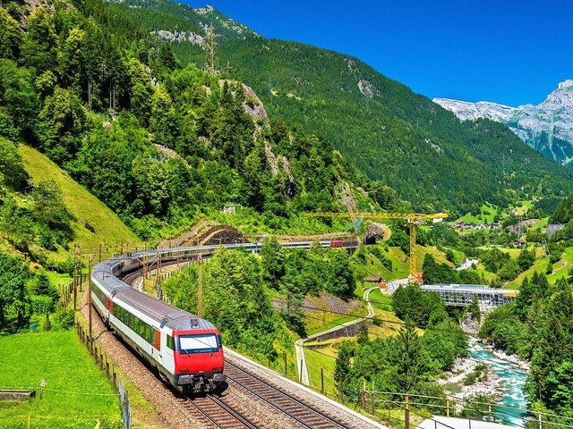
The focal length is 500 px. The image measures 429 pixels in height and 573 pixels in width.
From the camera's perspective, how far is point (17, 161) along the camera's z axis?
68333mm

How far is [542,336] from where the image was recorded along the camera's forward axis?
7204 centimetres

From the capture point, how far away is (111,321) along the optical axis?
1446 inches

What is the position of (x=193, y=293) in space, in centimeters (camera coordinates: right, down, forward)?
(-990, 847, 5310)

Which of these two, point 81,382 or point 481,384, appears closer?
point 81,382

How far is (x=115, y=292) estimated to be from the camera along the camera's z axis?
36.7 meters

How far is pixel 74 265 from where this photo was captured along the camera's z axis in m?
54.8

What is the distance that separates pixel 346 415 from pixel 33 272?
143 feet

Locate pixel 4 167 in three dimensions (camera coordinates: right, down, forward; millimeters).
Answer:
(-37498, -6236, 66149)

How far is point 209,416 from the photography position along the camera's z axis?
23120 millimetres

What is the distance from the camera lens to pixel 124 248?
76.9 m

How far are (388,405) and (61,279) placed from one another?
38241mm

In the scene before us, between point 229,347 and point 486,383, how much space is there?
52.9 metres

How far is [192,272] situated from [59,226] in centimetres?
1926

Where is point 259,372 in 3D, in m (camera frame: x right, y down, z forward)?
(-1.77, 10.23, 32.14)

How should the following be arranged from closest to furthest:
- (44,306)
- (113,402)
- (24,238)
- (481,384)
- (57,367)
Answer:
(113,402)
(57,367)
(44,306)
(24,238)
(481,384)

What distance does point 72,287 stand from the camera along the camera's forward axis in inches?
2128

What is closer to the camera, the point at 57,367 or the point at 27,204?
the point at 57,367

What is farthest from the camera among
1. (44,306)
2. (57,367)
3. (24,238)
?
(24,238)

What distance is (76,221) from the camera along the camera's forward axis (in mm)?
72536

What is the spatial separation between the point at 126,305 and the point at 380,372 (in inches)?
1596

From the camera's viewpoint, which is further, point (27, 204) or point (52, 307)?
point (27, 204)

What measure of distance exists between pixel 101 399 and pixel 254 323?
34.2 meters
